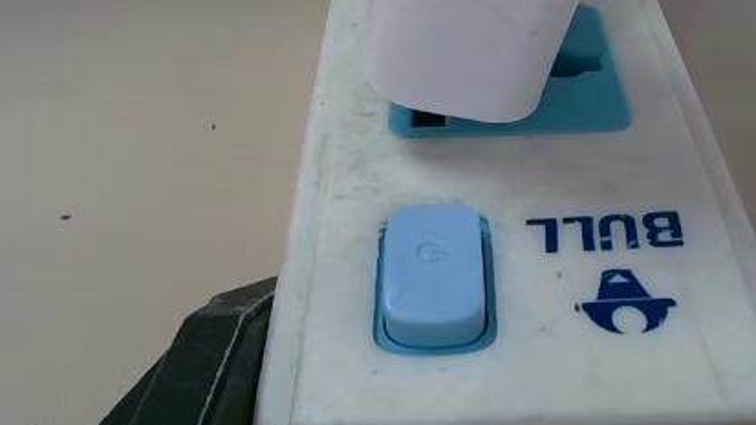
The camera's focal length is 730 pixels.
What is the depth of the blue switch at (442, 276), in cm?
7.6
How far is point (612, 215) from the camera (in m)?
0.083
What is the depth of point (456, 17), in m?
0.077
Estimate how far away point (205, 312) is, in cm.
7.5
